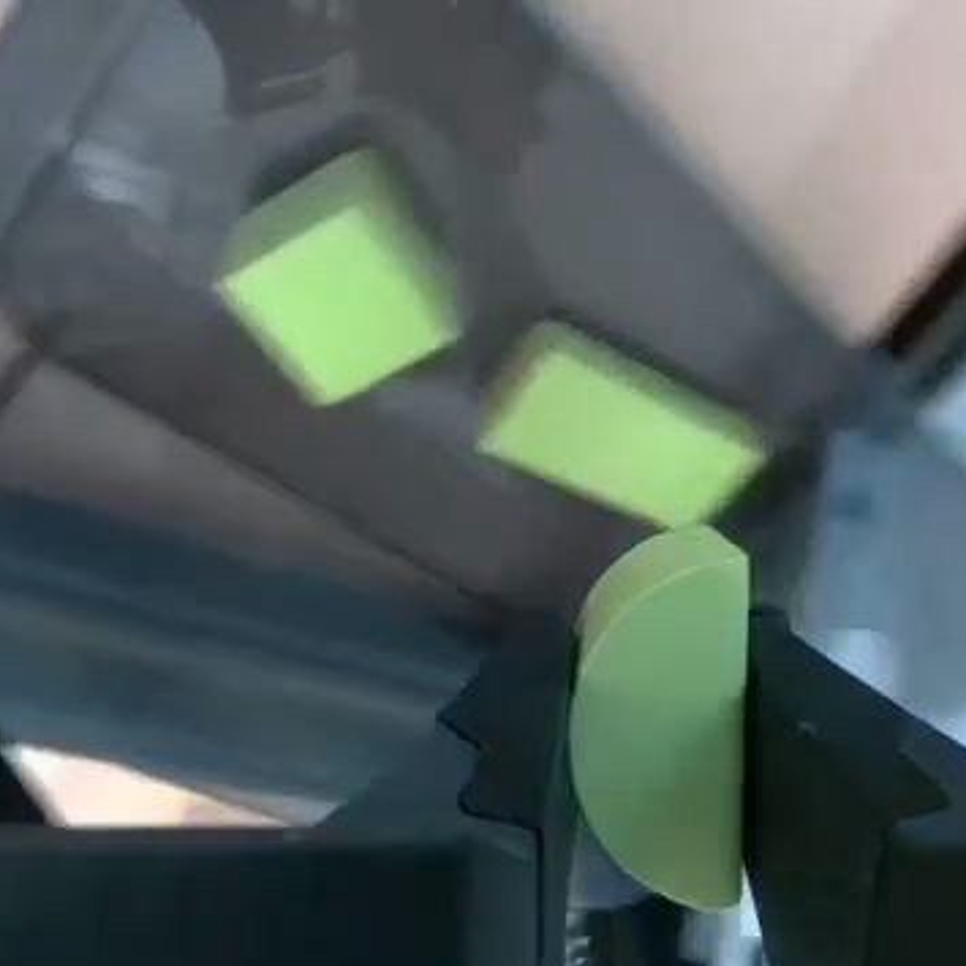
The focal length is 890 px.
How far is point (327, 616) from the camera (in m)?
0.228
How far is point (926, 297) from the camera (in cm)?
21.2
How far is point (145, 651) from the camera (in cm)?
19.6
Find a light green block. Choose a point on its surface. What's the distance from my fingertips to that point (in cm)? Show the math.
Where the fingertips would meet: pixel (634, 653), depth ≈ 11.0 cm
Light green block: pixel (336, 284), depth ≈ 14.4 cm
Ahead = object depth − fingertip depth = 14.4 − 11.0 = 3.4 cm
Right of the fingertips ≈ -4.5 cm
Down from the fingertips ≈ -5.4 cm
Straight-line distance = √(ahead² + right² + down²) = √(3.4² + (-4.5)² + (-5.4)²) = 7.8 cm
